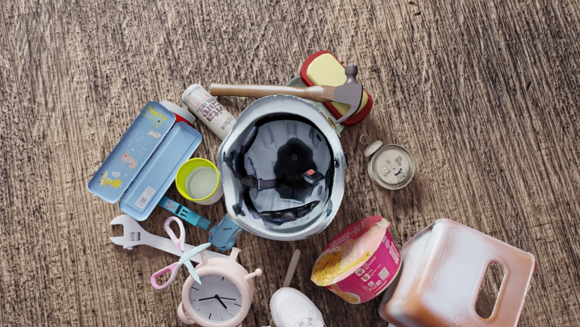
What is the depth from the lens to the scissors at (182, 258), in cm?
79.7
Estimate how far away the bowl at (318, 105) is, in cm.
89.5
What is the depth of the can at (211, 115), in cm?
88.0
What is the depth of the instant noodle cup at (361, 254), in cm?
78.8
